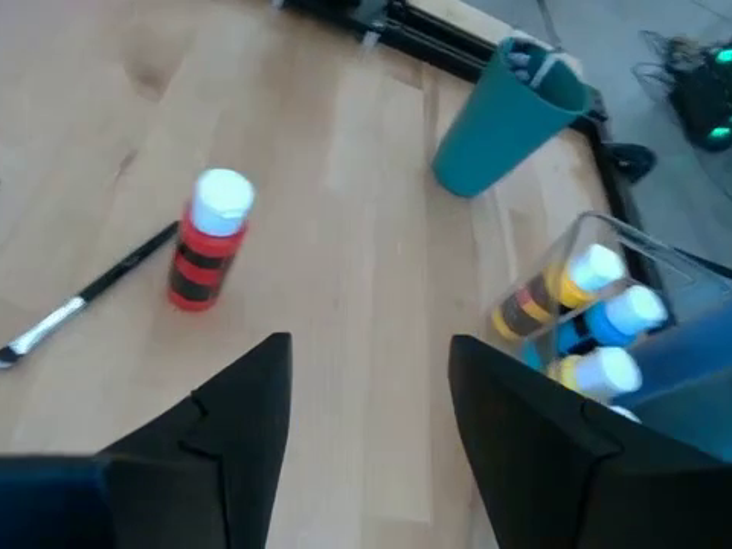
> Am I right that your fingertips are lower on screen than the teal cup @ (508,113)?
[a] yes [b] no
[a] yes
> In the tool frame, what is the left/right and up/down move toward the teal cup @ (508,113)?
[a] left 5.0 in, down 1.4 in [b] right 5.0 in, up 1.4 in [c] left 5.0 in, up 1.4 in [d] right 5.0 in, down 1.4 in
[b] right 5.0 in, up 1.4 in
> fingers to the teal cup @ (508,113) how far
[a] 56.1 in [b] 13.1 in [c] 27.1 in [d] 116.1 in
[b] 13.1 in
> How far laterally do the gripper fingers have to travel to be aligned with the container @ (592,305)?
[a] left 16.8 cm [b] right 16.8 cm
[b] right 16.8 cm
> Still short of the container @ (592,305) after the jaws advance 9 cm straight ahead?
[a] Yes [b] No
[a] Yes
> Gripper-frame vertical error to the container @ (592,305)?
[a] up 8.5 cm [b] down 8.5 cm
[b] down 8.5 cm
